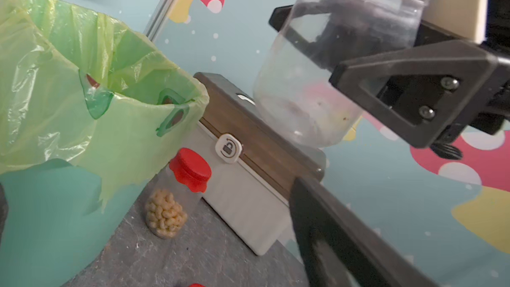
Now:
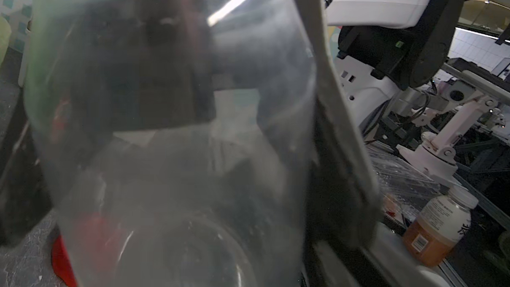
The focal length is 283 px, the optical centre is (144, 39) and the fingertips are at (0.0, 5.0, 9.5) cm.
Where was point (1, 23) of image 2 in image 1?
[201, 88]
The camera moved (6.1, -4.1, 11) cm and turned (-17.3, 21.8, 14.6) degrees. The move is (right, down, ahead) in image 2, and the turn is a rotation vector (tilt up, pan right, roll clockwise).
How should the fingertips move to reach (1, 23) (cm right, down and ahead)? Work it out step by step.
In image 1: (201, 88)
Lens distortion: small
Without the rotation = (201, 88) rotated by (17.3, -21.8, -14.6) degrees = (92, 0)
Parallax in x = 92 − 1 = 91 px
Pixels from centre = 92 − 144 = -52 px
Depth = (focal length × move right − pixels from centre × move ahead) ÷ parallax = (283 × 6.1 − (-52) × 11) ÷ 91 = (1726.3 − (-572)) ÷ 91 = 2298.3 ÷ 91 = 25.3 cm
Right of the camera = (x − centre x) × depth ÷ focal length = (1 − 144) × 25.3 ÷ 283 = -12.8 cm
Down from the camera = (y − centre y) × depth ÷ focal length = (23 − 39) × 25.3 ÷ 283 = -1.4 cm
From the fingertips = (right, down, depth) − fingertips = (-12.8, -1.4, 25.3) − (0.0, 5.0, 9.5) = (-12.8, -6.4, 15.8) cm
Between the fingers? no
